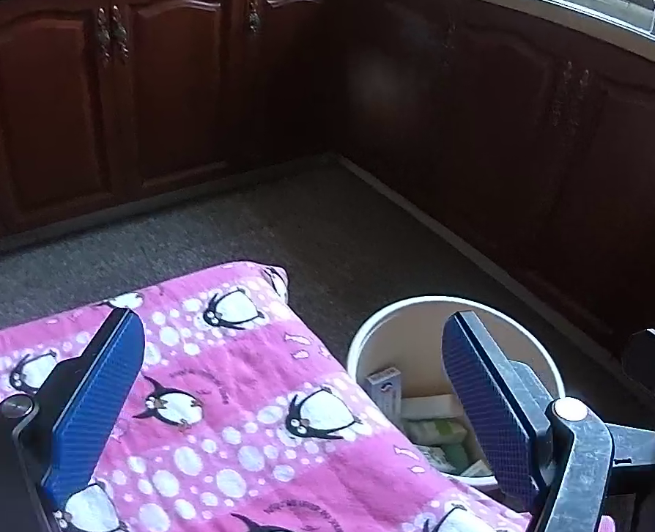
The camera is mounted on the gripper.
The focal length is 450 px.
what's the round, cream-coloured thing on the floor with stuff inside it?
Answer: it's a bucket or bin holding a few small boxes and packages.
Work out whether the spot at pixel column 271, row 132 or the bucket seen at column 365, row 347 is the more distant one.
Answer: spot at pixel column 271, row 132
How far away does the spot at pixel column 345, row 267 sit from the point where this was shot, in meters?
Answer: 1.33
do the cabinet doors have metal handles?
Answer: yes, they do
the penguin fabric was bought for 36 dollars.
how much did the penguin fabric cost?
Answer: it cost 36 dollars.
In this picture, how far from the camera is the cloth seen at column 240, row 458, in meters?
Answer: 0.31
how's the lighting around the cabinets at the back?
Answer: pretty dim and shadowy
